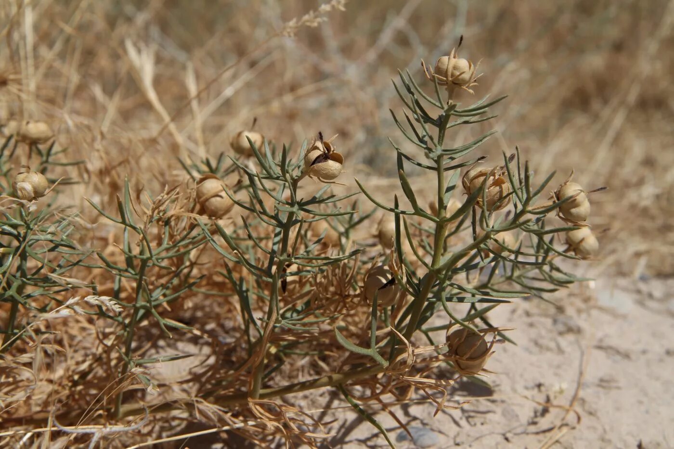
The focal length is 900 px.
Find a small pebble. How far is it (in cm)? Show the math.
Pixel: (419, 437)
Endpoints: (397, 434), (439, 440)
Apparent size = sqrt((439 - 397)**2 + (440 - 434)**2) = 42 px
Actual size ~ 1.1 cm
Distance from the camera = focal length * actual size / apparent size = 900 * 1.1 / 42 = 23.6 cm
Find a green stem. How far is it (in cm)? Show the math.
Pixel: (274, 293)
Endpoints: (254, 398), (303, 174)
Apparent size = sqrt((303 - 254)**2 + (398 - 174)**2) = 229 px
Actual size ~ 4.7 cm
Distance from the camera = focal length * actual size / apparent size = 900 * 4.7 / 229 = 18.5 cm
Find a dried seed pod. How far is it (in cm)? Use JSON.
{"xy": [468, 351], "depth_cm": 18.3}
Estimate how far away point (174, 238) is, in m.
0.21
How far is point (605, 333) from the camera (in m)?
0.28
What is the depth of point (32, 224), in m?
0.19
